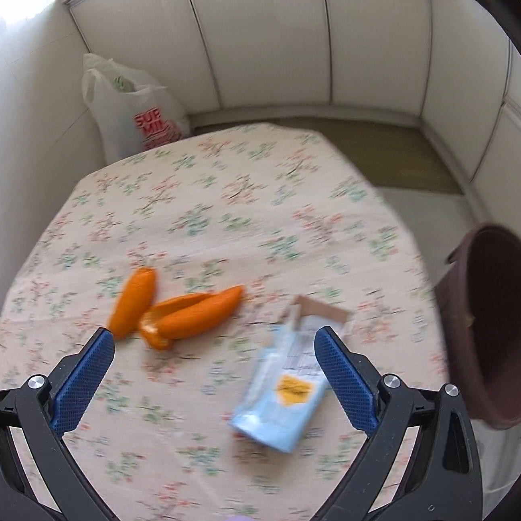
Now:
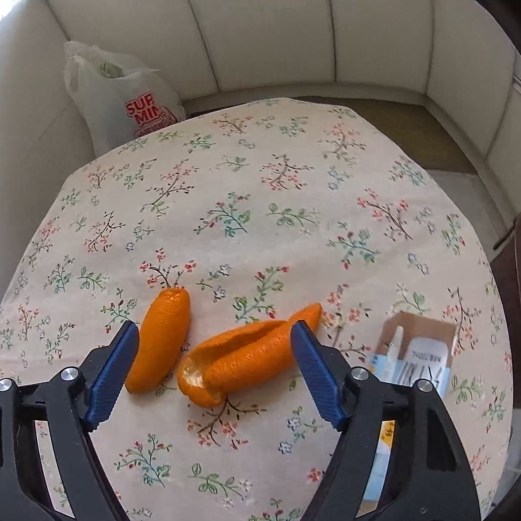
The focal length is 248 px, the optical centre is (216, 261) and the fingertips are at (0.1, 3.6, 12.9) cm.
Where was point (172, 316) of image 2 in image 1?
[142, 287]
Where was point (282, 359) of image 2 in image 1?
[210, 320]
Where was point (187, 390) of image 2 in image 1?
[144, 334]
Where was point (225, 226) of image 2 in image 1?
[189, 228]
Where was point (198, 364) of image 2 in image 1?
[153, 318]
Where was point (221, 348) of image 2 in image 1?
[169, 308]
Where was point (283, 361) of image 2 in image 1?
[209, 321]
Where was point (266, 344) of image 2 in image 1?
[199, 308]
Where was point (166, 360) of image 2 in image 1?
[134, 317]
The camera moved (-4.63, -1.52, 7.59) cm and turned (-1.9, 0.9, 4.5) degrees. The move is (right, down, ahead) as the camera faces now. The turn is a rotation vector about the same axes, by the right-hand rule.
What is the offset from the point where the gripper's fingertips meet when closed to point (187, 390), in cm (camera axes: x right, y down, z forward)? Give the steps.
In image 1: (144, 334)
Lens distortion: too large to triangulate
Estimated depth ~ 13.9 cm
Right of the camera ~ -1.8 cm
Down from the camera ~ 8.0 cm
Offset = (right, down, depth) - fingertips = (-1.8, 8.0, 13.9) - (0.1, 3.6, 12.9) = (-1.9, 4.4, 1.0) cm
Would the fingertips close on that exact spot? no
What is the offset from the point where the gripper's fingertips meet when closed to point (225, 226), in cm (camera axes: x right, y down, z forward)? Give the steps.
In image 1: (189, 228)
Lens distortion: small
Without the rotation = (189, 228) rotated by (1.9, -0.9, -4.5) degrees = (182, 222)
Disparity in x = 182 - 225 = -43 px
Pixels from centre = 182 - 216 = -34 px
Depth = (focal length * move right - pixels from centre * move ahead) / disparity = (248 * (-4.63) - (-34) * 7.59) / (-43) = (-1148.24 - (-258.06)) / (-43) = -890.18 / (-43) = 20.7 cm
Right of the camera = (x - centre x) * depth / focal length = (225 - 216) * 20.7 / 248 = 0.8 cm
Down from the camera = (y - centre y) * depth / focal length = (226 - 261) * 20.7 / 248 = -2.9 cm
Offset = (right, down, depth) - fingertips = (0.8, -2.9, 20.7) - (0.1, 3.6, 12.9) = (0.7, -6.5, 7.8) cm
Would the fingertips close on that exact spot? no
